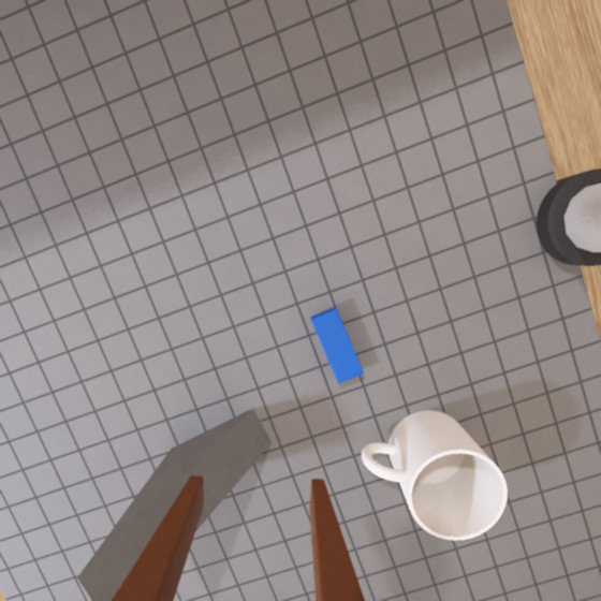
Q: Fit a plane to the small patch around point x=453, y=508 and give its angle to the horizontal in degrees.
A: 90 deg
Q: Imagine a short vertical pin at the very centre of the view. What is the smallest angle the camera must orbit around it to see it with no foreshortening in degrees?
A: 83 deg
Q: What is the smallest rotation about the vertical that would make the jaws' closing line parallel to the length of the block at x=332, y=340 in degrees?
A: 64 deg
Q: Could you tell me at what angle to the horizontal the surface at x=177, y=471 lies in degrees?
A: 90 deg
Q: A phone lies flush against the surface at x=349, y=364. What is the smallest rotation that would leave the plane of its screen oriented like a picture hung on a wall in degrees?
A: 90 deg
